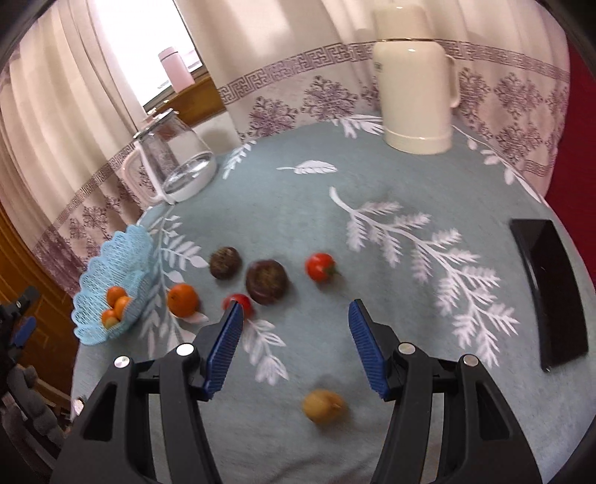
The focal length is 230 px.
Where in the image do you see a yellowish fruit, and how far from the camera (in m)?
[323, 406], 0.125 m

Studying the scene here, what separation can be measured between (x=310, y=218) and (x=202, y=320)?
17.4cm

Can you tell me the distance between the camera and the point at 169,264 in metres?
0.318

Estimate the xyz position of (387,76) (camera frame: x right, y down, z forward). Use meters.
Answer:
(0.131, -0.243, 0.243)

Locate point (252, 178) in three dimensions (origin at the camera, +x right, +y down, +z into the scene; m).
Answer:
(-0.079, -0.121, 0.395)

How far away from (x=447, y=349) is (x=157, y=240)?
460 millimetres

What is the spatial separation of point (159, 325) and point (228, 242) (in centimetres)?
14.6

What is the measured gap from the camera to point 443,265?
18.1 cm

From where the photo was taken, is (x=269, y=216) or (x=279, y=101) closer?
(x=269, y=216)

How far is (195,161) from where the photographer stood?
0.483 metres

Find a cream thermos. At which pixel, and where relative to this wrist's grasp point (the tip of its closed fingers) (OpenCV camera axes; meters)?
(415, 86), offset (0.166, -0.259, 0.101)

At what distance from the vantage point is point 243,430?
139mm

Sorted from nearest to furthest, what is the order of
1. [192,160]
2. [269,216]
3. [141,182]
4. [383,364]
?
[383,364]
[269,216]
[192,160]
[141,182]

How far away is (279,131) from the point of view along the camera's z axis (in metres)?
0.560

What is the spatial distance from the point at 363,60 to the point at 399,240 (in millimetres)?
479

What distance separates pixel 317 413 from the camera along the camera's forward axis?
0.123 meters

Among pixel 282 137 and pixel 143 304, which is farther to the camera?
pixel 282 137

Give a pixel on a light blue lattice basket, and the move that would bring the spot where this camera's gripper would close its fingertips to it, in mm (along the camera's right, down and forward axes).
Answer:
[112,261], offset (-348, -7, 201)

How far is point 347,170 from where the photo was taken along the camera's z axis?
0.317 meters

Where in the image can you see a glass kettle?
[175,156]

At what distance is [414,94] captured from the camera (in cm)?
24.1
